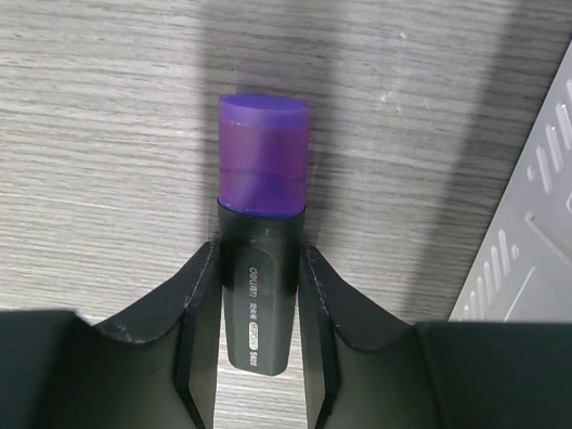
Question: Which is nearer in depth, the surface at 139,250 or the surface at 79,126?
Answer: The surface at 79,126.

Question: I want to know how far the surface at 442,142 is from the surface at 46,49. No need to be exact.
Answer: 121 mm.

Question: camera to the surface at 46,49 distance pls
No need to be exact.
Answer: 118 mm.

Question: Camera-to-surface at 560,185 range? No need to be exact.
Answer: 114 mm.

